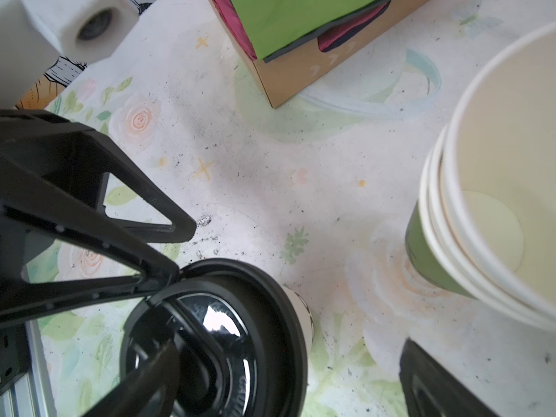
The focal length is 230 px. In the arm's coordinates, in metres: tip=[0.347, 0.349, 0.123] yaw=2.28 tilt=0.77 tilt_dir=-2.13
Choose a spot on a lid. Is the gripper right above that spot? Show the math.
Lid: at (222, 324)
Where the gripper would land: (290, 351)
Error right in the image ≈ -0.026 m
Error up in the image ≈ 0.010 m
Image right, in the arm's axes = (cos(yaw), sin(yaw)) = (cos(2.28), sin(2.28)) = (-0.651, 0.759)
Image up, in the arm's axes = (-sin(yaw), cos(yaw)) = (-0.759, -0.651)
Move = error right × image right + error up × image up = -0.026 × (-0.651, 0.759) + 0.010 × (-0.759, -0.651) = (0.009, -0.026) m
New position = tip + move = (0.347, 0.349) + (0.009, -0.026) = (0.356, 0.323) m
Length of the move = √(0.009² + (-0.026)²) = 0.028 m
Lined up (within 0.02 m)? 0.028 ≥ 0.02, so no
